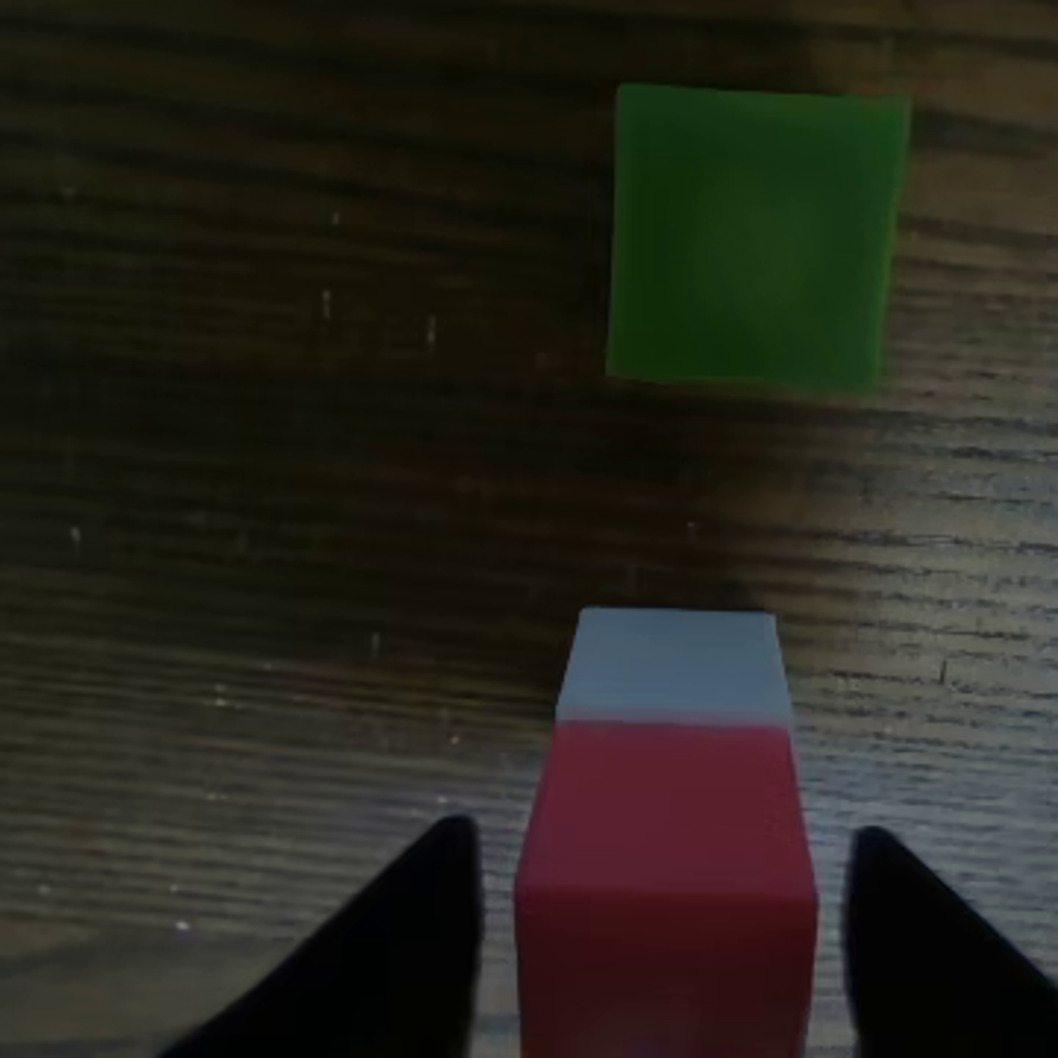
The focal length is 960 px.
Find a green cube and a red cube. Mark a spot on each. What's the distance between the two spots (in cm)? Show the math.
Green cube: at (759, 236), depth: about 8.7 cm
Red cube: at (665, 912), depth: about 7.9 cm
Gap across the image: about 5.9 cm
Depth gap = 8.7 - 7.9 = 0.8 cm
Total distance = sqrt(gap across the image^2 + depth gap^2) = sqrt(5.9^2 + 0.8^2) = 6.0 cm
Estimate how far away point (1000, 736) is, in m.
0.13
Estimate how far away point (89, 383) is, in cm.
11.9
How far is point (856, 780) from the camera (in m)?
0.13
